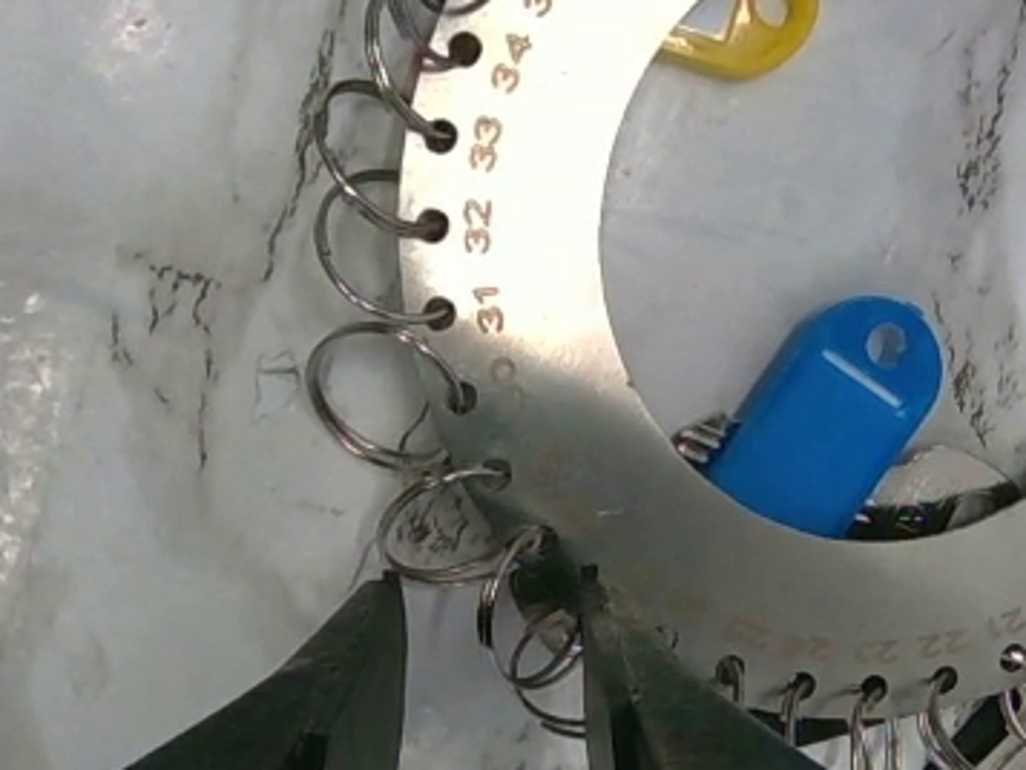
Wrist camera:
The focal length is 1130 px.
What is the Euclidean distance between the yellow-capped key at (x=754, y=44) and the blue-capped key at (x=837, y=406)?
Around 2.0 inches.
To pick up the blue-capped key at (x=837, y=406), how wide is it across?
Around 0.9 inches.
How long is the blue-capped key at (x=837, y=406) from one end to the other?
Around 1.4 inches.
